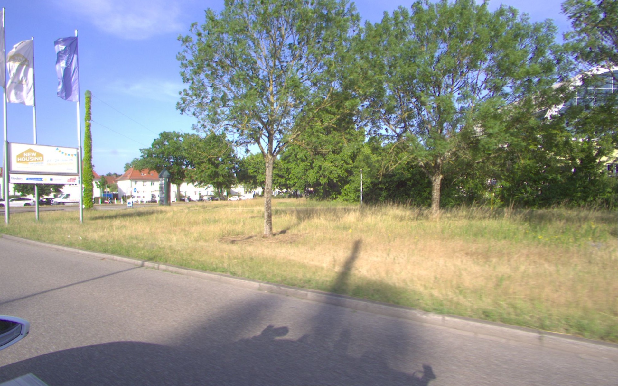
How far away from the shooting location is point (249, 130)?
36.2 ft

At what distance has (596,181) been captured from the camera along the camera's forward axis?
71.9 ft

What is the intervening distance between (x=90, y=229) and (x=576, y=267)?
58.6 feet

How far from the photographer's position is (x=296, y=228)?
14490 mm

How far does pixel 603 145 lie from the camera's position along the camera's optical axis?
66.4 ft

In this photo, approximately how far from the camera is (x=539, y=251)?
7.49 m

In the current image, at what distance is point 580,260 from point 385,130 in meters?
9.97

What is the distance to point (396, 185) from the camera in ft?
95.7

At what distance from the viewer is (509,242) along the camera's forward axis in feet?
30.5

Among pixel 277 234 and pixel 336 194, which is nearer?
pixel 277 234

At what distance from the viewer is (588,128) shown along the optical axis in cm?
1481

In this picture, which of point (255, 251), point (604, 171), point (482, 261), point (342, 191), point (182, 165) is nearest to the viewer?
point (482, 261)

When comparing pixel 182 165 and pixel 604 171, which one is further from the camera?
pixel 182 165

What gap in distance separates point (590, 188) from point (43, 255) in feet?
104

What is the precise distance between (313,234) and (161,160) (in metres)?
55.9

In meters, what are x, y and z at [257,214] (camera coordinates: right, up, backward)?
(-3.71, -1.09, -22.65)

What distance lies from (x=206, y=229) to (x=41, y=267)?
741 centimetres

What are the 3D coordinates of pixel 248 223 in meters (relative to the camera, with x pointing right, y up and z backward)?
(-3.39, -1.30, -17.64)

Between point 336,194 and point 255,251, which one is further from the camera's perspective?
point 336,194

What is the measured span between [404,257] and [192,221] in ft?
42.4

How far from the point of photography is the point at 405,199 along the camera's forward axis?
29034 mm

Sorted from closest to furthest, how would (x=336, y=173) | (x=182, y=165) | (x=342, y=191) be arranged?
(x=336, y=173) < (x=342, y=191) < (x=182, y=165)

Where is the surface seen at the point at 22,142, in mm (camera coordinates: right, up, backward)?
(-15630, 2926, -17205)
